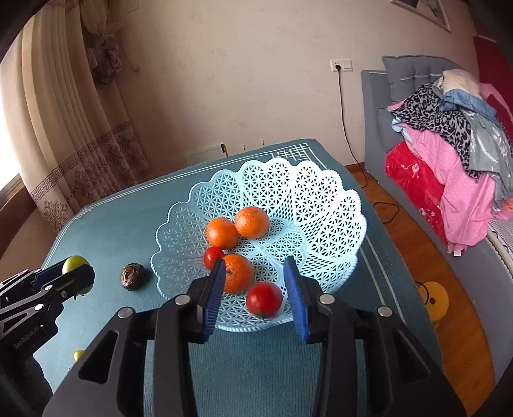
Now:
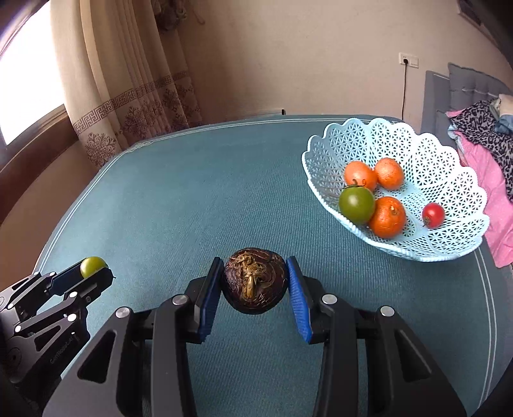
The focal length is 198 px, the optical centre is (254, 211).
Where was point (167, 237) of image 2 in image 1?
[96, 298]
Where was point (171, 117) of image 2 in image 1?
[117, 172]
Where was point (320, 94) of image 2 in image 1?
[256, 122]
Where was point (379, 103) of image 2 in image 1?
[317, 116]
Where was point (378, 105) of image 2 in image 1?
[316, 118]
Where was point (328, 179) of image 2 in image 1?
[191, 241]
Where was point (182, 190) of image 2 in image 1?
[106, 257]
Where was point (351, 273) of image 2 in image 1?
hidden
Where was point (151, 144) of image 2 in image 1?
[94, 209]
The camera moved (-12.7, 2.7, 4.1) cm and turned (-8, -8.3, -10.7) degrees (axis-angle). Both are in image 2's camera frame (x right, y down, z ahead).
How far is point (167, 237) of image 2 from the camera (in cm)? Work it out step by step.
Match in image 1: (96, 298)
Lens distortion: too large to triangulate
Depth by eye ≈ 22.1 cm
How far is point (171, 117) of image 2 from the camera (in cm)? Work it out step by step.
Match in image 1: (117, 172)
Lens distortion: too large to triangulate
Depth by eye ≈ 94.7 cm
